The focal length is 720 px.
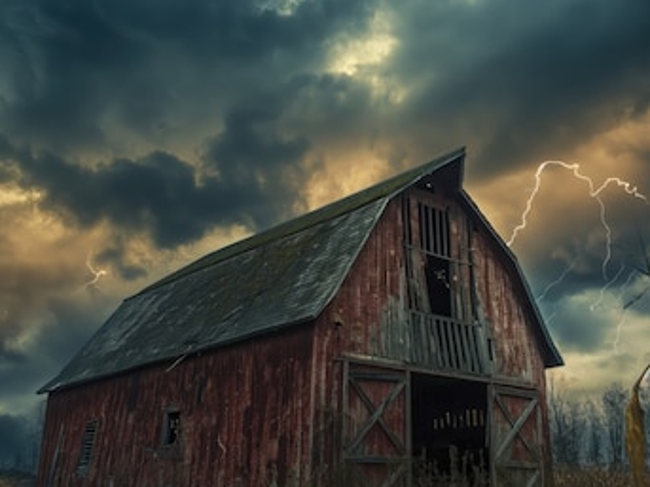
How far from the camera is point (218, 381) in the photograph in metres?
14.1

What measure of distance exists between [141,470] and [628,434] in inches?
607

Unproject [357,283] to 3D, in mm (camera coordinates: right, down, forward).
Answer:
(619, 759, 13495)

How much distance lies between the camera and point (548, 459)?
14.4m

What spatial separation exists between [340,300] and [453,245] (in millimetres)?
3409

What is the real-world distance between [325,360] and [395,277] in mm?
2548

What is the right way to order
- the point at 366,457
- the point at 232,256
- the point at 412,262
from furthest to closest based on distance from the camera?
the point at 232,256 → the point at 412,262 → the point at 366,457

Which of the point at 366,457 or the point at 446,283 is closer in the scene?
the point at 366,457

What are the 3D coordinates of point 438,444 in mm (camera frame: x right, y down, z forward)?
(2498, 4428, 15385)

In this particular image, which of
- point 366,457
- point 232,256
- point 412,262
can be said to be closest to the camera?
point 366,457

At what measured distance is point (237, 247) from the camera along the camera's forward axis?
862 inches

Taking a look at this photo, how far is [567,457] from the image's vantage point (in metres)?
31.8

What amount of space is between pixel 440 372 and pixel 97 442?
8.88m

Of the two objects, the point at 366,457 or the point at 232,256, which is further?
the point at 232,256

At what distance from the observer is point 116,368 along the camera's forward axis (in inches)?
687

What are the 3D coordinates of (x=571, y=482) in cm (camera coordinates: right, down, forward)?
(477, 464, 1325)

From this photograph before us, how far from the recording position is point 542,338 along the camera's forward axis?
619 inches

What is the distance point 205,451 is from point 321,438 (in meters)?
2.98

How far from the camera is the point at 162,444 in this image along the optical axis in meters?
15.2

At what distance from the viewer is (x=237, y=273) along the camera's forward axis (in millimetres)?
17597

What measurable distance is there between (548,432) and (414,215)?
5535 millimetres

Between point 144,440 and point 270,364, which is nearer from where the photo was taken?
point 270,364

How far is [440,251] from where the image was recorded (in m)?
15.0
